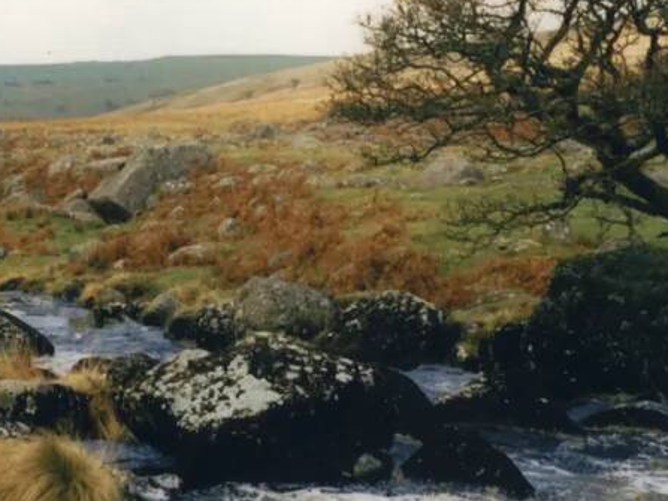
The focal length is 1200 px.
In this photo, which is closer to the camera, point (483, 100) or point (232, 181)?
point (483, 100)

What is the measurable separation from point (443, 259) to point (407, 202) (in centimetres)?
461

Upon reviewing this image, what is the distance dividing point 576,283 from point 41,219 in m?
17.6

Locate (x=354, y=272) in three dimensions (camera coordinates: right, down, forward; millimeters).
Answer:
(331, 369, 19780)

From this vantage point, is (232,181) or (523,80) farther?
(232,181)

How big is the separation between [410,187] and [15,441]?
1748 centimetres

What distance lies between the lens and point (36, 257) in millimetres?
26315

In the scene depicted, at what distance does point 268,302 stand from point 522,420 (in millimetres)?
5149

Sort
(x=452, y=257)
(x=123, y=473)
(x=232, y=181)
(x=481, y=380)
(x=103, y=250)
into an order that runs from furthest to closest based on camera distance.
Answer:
1. (x=232, y=181)
2. (x=103, y=250)
3. (x=452, y=257)
4. (x=481, y=380)
5. (x=123, y=473)

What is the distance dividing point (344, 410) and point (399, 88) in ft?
18.9

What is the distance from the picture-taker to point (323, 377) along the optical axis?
12.2 m

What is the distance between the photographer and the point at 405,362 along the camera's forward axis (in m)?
16.8

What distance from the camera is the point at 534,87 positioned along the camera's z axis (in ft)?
52.7

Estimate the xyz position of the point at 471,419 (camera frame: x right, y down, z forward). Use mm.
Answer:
(1575, 1955, 14072)

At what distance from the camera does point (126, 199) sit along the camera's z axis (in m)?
30.7

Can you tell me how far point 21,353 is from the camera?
53.9 feet

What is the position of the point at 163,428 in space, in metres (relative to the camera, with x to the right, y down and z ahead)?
(-1.72, 1.80, 12.00)

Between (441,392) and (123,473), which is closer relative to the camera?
(123,473)

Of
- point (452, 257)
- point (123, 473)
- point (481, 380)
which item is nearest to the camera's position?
point (123, 473)

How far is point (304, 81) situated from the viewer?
21.6 m

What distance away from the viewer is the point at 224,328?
17.9 metres

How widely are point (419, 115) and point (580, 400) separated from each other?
14.0ft

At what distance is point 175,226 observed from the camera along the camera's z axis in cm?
2664
